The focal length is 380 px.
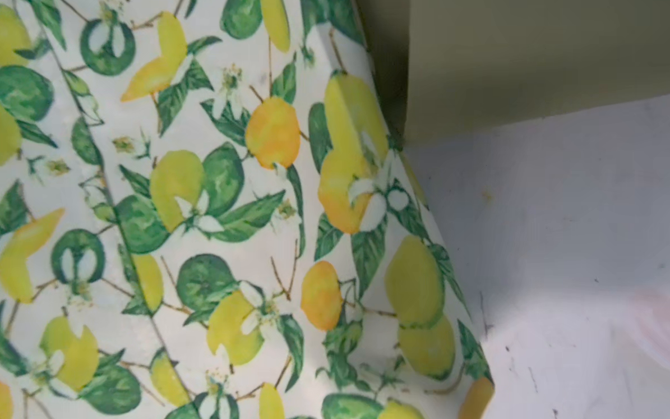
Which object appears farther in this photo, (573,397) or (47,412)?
(47,412)

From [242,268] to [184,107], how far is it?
0.061 metres

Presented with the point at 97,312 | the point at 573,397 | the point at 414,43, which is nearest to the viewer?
the point at 414,43

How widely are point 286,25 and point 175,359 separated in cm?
12.1

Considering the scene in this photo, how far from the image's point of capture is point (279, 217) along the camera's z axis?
142 mm

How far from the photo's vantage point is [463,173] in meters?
0.141

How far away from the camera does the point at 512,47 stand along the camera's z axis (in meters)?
0.094

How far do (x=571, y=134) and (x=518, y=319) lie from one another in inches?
2.74

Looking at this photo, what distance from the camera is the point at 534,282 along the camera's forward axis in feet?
0.445

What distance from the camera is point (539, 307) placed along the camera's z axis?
0.135m

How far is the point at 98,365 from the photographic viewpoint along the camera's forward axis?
15.8cm

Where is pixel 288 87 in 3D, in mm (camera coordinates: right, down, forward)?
(-14, -38, 134)

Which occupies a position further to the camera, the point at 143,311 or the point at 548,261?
the point at 143,311

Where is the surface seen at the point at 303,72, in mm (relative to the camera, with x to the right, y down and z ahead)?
(-9, -41, 127)

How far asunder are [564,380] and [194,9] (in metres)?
0.193

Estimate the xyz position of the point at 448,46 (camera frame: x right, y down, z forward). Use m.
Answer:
(0.030, -0.039, 0.098)

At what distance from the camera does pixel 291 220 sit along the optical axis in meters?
0.139

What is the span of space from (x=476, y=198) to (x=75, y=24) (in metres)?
0.163

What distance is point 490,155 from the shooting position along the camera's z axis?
13.9cm

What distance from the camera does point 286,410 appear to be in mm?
139

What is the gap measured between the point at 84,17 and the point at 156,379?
13.0cm

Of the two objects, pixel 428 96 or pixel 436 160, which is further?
pixel 436 160

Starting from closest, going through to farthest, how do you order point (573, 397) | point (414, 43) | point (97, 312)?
point (414, 43)
point (573, 397)
point (97, 312)
